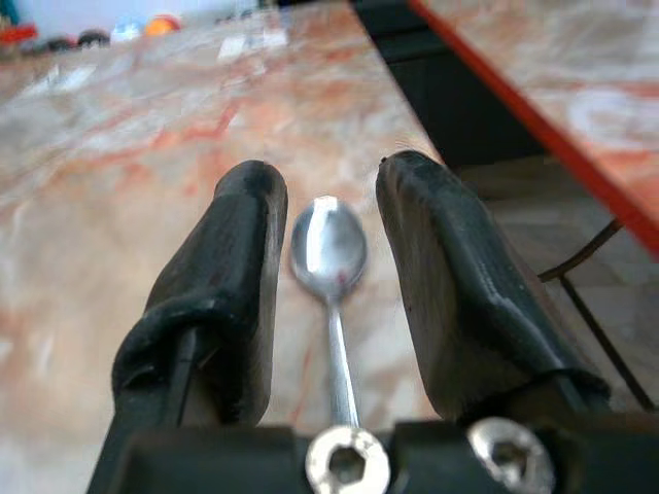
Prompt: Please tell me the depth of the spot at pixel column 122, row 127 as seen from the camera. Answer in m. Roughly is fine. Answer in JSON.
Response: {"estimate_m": 0.44}

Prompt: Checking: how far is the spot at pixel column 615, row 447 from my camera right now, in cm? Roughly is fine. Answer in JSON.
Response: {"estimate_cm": 5}

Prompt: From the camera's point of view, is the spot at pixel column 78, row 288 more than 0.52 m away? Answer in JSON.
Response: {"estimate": false}

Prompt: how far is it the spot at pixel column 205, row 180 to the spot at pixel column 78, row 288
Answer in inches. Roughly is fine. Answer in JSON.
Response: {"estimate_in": 5}

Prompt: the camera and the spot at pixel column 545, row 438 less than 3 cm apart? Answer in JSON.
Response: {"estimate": false}

